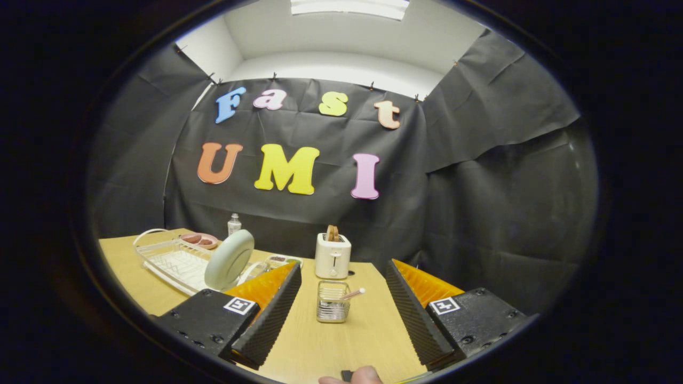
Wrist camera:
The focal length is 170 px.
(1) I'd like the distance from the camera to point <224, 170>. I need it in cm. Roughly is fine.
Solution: Approx. 82 cm
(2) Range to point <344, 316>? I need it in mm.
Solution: Approx. 283 mm
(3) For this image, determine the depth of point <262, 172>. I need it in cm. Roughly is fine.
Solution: Approx. 87 cm
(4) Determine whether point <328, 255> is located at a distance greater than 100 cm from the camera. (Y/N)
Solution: N
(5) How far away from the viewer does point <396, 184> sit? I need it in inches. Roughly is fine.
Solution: Approx. 40 in
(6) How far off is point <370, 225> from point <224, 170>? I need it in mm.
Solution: Approx. 936 mm
